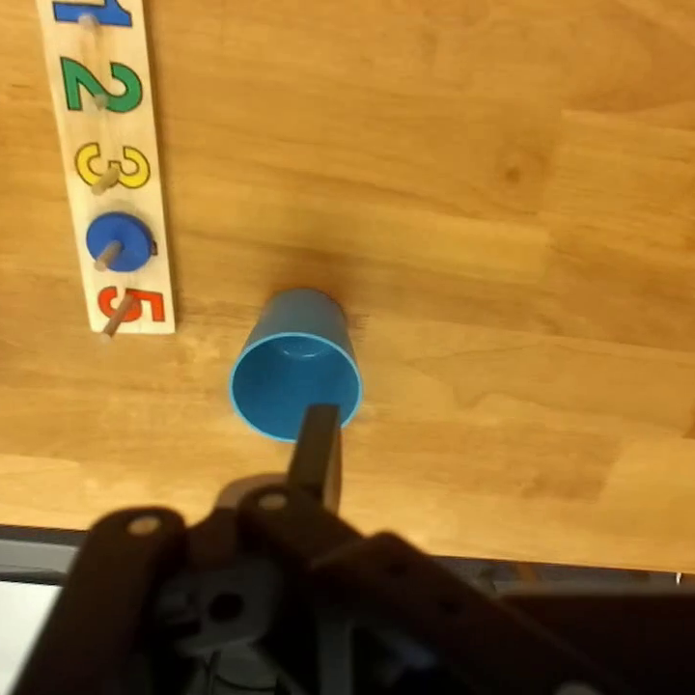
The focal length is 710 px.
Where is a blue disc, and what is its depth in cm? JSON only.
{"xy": [121, 228], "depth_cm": 42.7}
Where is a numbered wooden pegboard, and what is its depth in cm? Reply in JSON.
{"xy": [95, 40], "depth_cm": 38.7}
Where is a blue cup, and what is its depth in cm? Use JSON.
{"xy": [296, 370], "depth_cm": 48.9}
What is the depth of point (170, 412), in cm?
51.8
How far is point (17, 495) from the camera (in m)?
0.547
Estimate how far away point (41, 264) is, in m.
0.455
